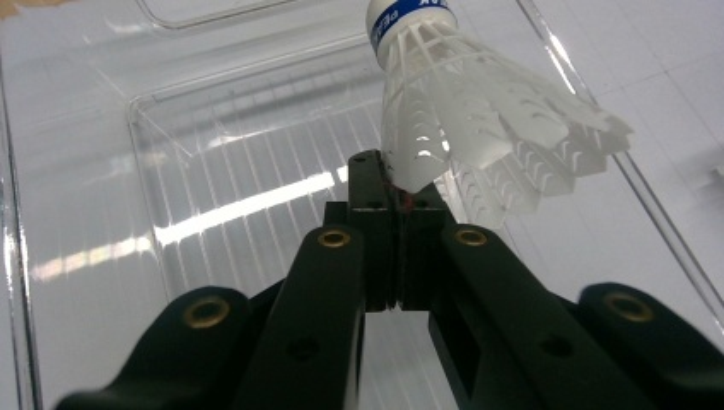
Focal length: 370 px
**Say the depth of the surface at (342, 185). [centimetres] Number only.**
17.7

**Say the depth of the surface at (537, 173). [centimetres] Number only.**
9.7

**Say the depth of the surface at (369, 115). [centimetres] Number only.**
18.8

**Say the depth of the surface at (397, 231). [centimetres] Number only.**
9.0

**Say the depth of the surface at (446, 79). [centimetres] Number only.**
9.6

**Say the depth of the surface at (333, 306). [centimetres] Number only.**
6.0

